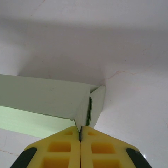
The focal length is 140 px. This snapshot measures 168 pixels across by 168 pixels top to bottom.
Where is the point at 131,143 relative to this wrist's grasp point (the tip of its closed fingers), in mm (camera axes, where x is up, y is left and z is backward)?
(-53, -70, -105)

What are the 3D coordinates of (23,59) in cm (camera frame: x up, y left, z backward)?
(4.3, 10.4, -23.2)

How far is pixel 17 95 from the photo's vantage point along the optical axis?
10.8cm

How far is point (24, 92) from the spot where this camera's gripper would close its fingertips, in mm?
57

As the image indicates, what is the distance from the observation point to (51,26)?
21.6 cm

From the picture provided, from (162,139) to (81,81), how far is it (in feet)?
0.45

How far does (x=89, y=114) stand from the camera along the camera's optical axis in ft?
0.40

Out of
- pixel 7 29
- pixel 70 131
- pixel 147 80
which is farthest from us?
pixel 7 29

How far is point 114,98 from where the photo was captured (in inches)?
7.88

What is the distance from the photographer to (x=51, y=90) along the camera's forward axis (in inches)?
4.42

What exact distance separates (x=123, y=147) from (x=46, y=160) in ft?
0.12

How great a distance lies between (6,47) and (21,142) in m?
0.17

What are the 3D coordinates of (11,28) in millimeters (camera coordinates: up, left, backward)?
(98, 126, -234)

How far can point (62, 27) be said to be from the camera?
212 millimetres

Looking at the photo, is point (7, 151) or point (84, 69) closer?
point (84, 69)

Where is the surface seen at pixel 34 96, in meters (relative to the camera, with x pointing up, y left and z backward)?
(-0.009, 0.039, -0.106)

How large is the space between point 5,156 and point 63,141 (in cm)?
25.7

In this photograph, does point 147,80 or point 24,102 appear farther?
point 147,80

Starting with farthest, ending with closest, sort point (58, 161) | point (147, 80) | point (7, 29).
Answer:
point (7, 29)
point (147, 80)
point (58, 161)

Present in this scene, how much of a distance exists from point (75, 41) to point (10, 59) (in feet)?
0.40

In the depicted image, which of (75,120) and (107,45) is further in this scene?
(107,45)

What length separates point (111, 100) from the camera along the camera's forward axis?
20.2cm

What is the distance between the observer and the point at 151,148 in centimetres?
19.3

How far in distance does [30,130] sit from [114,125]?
5.07 inches

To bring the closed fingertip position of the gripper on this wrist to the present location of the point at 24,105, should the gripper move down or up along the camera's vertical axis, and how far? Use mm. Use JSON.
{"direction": "up", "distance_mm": 18}

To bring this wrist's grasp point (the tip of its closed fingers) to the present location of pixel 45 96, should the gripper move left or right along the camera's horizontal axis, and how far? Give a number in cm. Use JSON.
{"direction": "left", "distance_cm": 2.7}

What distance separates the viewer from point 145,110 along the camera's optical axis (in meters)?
0.19
